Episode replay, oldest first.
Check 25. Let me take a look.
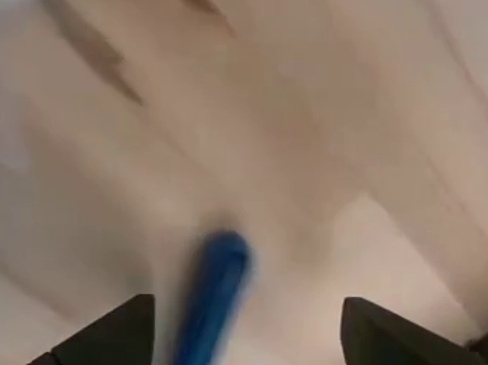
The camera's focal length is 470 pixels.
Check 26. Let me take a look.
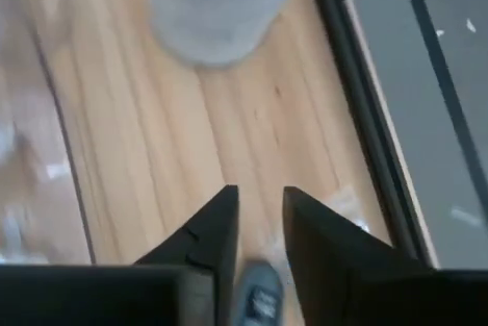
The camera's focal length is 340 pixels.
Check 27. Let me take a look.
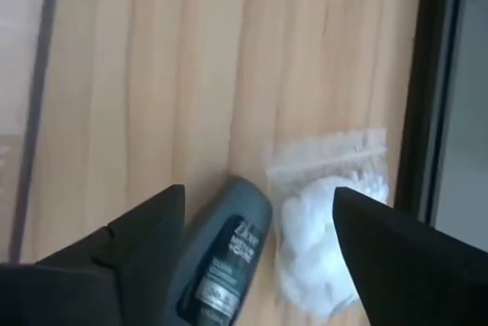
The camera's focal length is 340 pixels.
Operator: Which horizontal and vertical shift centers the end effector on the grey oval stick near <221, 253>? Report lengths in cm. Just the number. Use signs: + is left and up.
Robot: (1.6, -4.7)
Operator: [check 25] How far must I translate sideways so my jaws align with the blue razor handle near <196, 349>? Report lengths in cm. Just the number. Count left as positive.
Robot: 1.5
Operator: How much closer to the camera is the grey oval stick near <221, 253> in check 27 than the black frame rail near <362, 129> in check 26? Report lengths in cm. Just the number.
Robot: 14.9
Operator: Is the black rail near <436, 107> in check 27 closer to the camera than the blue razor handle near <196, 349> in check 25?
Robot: No.
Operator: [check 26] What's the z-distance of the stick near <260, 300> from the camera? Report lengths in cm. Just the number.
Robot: 24.2
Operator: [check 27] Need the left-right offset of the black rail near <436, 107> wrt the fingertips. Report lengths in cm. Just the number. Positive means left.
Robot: -12.2
